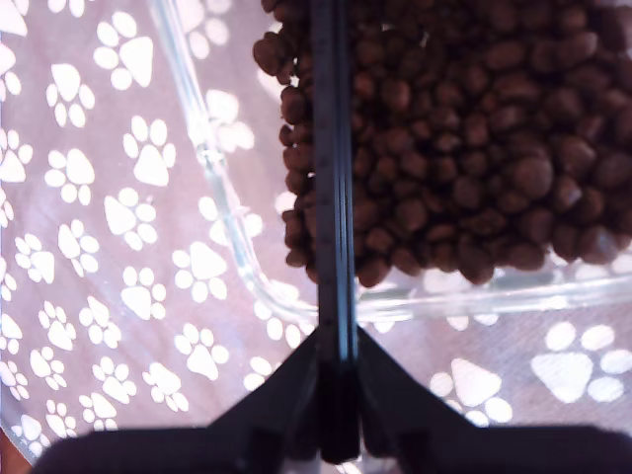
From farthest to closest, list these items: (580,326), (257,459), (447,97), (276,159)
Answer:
(276,159), (580,326), (447,97), (257,459)

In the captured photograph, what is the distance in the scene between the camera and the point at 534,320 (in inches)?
6.48

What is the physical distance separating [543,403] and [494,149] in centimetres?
11.0

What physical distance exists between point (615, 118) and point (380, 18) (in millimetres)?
75

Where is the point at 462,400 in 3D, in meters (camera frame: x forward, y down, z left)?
(0.185, 0.065, -0.057)

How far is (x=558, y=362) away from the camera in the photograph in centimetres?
16.5

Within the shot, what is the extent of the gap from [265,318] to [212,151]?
82mm

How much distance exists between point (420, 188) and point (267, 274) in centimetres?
10.6

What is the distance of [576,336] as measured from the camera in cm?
16.1

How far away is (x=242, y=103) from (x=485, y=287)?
12.2 cm

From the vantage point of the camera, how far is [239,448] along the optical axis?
0.180 ft

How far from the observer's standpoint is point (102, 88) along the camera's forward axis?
21.3 centimetres

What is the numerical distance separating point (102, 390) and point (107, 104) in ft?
0.585

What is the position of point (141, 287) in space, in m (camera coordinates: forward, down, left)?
(0.244, 0.025, 0.098)

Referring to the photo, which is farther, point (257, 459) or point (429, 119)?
point (429, 119)

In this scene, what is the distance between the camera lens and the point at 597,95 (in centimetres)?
10.2

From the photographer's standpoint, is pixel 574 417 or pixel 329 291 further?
pixel 574 417

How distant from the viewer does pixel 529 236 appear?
4.22 inches

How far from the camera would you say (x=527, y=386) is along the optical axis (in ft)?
0.565

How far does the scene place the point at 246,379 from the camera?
0.761ft

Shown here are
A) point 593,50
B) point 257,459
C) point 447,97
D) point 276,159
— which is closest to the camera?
point 257,459

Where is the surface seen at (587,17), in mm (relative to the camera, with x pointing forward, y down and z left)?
(100, -50, -59)

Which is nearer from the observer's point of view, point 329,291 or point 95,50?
point 329,291
